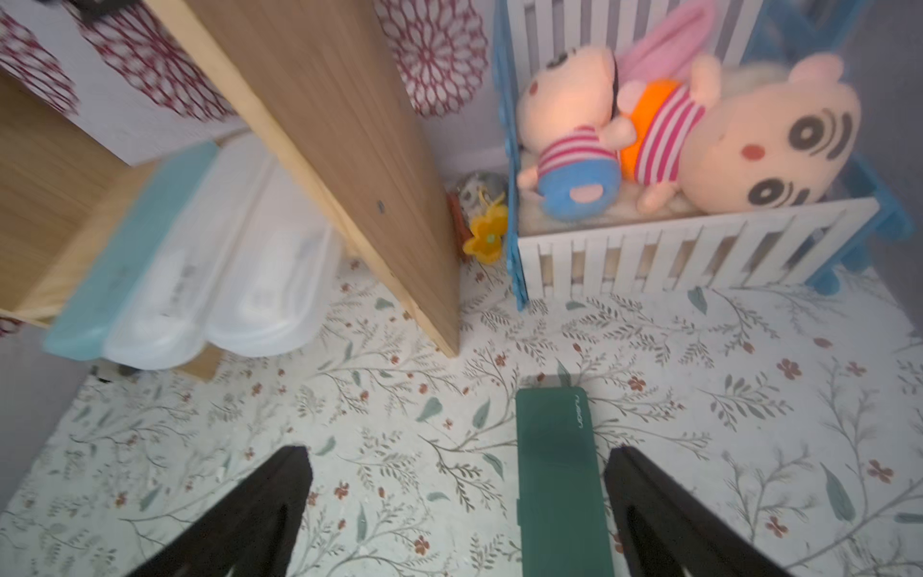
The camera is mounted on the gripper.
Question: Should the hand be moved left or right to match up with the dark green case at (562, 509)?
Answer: My answer: right.

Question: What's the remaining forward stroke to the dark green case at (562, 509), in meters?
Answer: I'd say 0.107 m.

